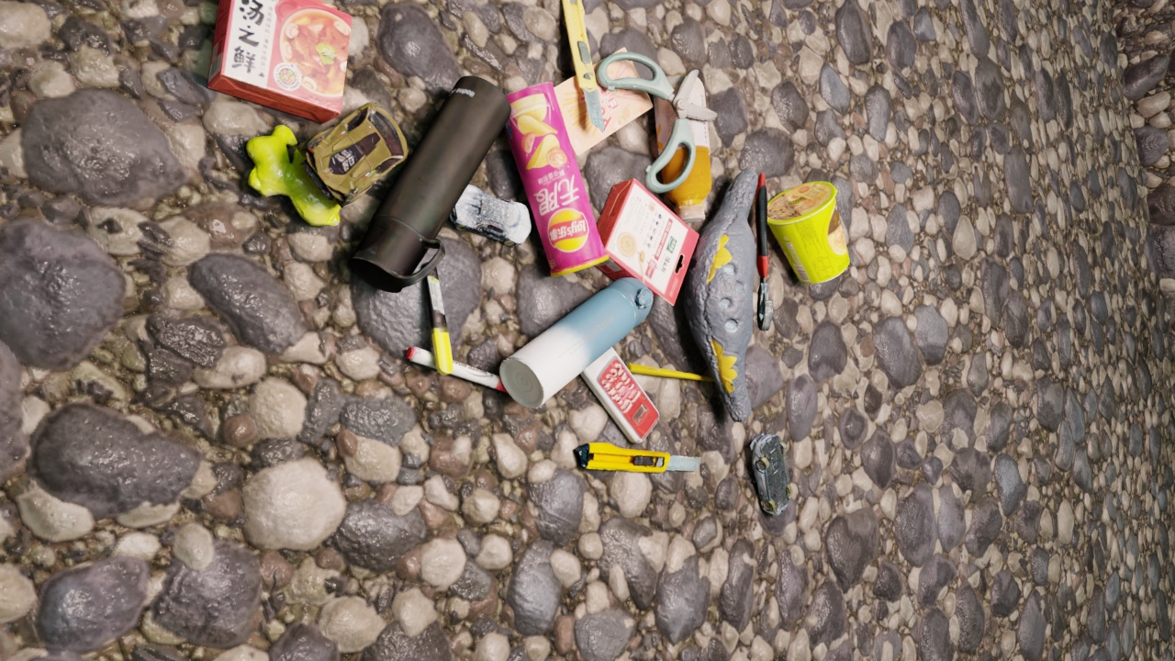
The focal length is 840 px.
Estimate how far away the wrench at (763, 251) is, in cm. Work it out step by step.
Edge pixels: (762, 174), (764, 331)
True size parallel to the image plane ≈ 21.8 cm
Size in pixels = √((764 − 762)² + (331 − 174)²) = 157 px
Depth = focal length × true size / size in pixels = 840 × 21.8 / 157 = 116.6 cm
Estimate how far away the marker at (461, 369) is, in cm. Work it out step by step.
Edge pixels: (405, 351), (502, 385)
True size parallel to the image plane ≈ 11.1 cm
Size in pixels = √((502 − 405)² + (385 − 351)²) = 103 px
Depth = focal length × true size / size in pixels = 840 × 11.1 / 103 = 90.5 cm
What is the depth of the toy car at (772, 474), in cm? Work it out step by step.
Edge pixels: (765, 433), (776, 515)
True size parallel to the image plane ≈ 11.8 cm
Size in pixels = √((776 − 765)² + (515 − 433)²) = 83 px
Depth = focal length × true size / size in pixels = 840 × 11.8 / 83 = 119.4 cm
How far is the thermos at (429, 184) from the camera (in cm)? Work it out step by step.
Edge pixels: (487, 81), (380, 289)
True size parallel to the image plane ≈ 24.1 cm
Size in pixels = √((487 − 380)² + (289 − 81)²) = 234 px
Depth = focal length × true size / size in pixels = 840 × 24.1 / 234 = 86.5 cm
